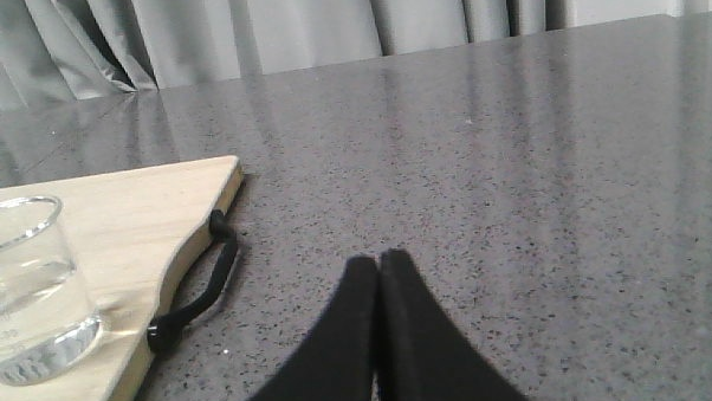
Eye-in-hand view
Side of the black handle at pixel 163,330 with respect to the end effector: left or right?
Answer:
Left.
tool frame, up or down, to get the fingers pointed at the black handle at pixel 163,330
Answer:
Down.
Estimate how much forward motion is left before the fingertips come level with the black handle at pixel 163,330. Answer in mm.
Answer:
About 115 mm.
